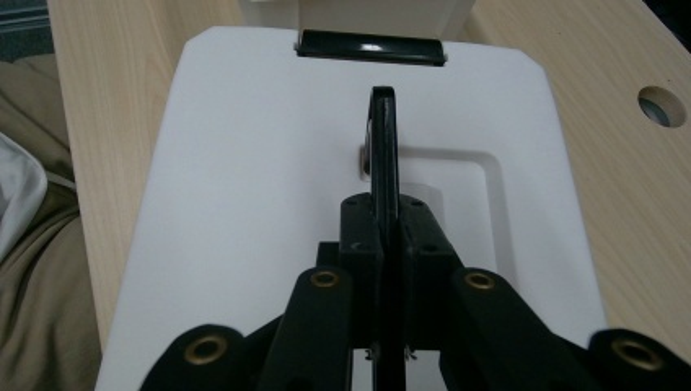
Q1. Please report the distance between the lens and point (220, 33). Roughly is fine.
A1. 16 centimeters.

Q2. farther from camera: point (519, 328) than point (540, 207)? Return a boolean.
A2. False

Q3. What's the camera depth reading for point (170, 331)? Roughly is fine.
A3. 10 centimeters.

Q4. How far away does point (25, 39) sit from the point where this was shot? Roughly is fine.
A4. 105 centimeters.

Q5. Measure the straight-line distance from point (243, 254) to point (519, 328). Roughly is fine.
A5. 8 centimeters.

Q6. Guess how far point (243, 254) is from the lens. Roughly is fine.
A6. 11 centimeters.

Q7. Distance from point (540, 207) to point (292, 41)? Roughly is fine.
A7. 13 centimeters.

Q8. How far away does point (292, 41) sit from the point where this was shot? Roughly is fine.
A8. 17 centimeters.

